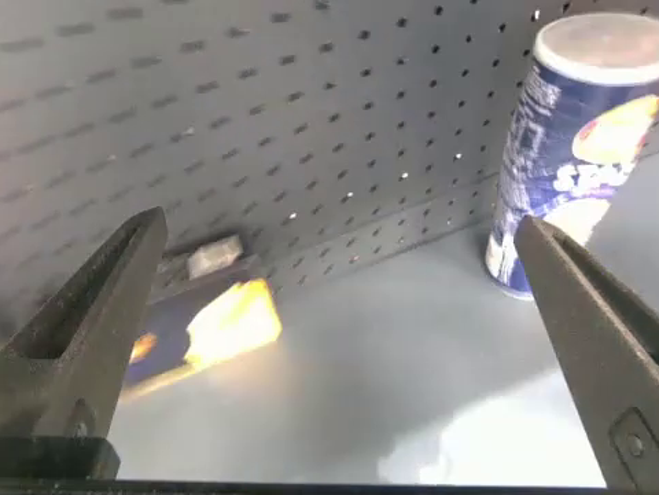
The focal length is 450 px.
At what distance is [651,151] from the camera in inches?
19.13

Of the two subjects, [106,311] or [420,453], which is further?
[420,453]

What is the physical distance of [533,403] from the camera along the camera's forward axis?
0.331m

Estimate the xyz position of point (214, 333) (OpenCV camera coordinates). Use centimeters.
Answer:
(-8.9, 6.7, 34.4)

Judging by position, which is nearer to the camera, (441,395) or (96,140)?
(96,140)

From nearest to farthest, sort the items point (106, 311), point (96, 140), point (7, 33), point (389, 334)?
point (106, 311), point (7, 33), point (96, 140), point (389, 334)

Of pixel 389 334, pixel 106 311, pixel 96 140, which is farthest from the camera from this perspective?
pixel 389 334

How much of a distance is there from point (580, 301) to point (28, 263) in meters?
0.306

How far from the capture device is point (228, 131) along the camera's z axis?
0.272 metres

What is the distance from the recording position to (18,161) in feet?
0.755

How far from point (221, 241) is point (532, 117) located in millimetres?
215

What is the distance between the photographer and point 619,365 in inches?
3.19

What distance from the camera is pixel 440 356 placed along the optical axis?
359 millimetres

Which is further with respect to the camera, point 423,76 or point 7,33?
point 423,76

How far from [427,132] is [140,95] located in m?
0.202

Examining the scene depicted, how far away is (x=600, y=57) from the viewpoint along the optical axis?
9.37 inches

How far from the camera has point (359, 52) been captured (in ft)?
0.890

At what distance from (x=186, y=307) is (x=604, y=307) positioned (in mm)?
272

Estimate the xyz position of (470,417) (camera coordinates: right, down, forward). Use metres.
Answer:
(0.101, 0.123, 0.328)

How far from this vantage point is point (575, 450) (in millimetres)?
309

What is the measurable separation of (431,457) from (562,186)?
0.659ft

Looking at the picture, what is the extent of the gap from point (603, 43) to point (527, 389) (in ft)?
0.762

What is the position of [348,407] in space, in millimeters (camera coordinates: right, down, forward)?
(14, 121, 339)
